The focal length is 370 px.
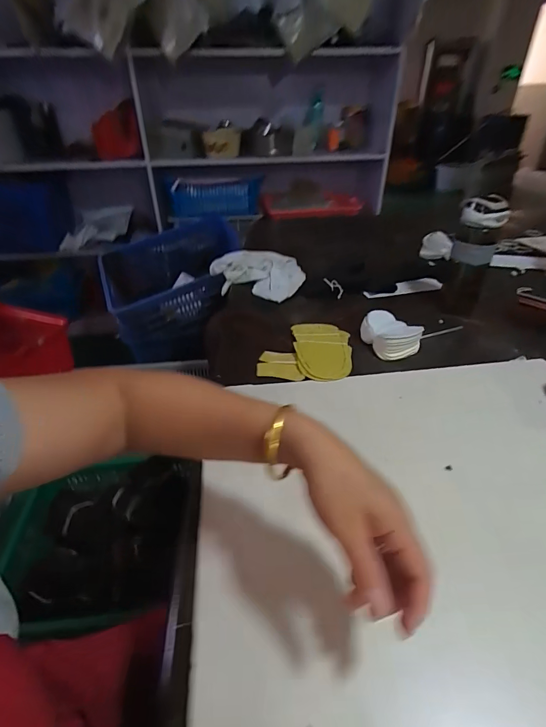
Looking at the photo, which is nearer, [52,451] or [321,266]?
[52,451]

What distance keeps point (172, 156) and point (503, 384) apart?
178.7cm

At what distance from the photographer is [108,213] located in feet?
7.513

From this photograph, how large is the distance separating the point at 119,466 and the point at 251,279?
25.46 inches

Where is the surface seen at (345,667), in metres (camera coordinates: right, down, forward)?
(0.059, 0.247, 0.301)

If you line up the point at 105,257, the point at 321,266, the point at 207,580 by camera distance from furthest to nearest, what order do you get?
1. the point at 105,257
2. the point at 321,266
3. the point at 207,580

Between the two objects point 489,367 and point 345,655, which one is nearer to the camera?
point 345,655

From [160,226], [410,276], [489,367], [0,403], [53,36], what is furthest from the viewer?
[160,226]

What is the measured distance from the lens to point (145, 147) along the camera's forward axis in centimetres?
184.3

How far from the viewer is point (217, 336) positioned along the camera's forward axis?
2.544 ft

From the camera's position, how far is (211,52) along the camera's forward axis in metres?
1.782

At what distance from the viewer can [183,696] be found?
0.380 metres

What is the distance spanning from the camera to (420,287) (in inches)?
35.78

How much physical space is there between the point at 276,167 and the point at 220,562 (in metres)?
1.974

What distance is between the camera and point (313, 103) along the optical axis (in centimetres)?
215.4

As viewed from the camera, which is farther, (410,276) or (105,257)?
(105,257)

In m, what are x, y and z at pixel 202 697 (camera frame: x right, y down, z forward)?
(-0.056, 0.265, 0.294)

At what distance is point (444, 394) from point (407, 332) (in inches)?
5.72

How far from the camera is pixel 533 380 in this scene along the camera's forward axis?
59.4cm

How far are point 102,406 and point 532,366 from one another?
665 millimetres

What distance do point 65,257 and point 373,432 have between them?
7.178 ft

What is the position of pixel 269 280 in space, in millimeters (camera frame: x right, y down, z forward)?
(-8, -206, 923)

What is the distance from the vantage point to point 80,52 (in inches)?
63.22
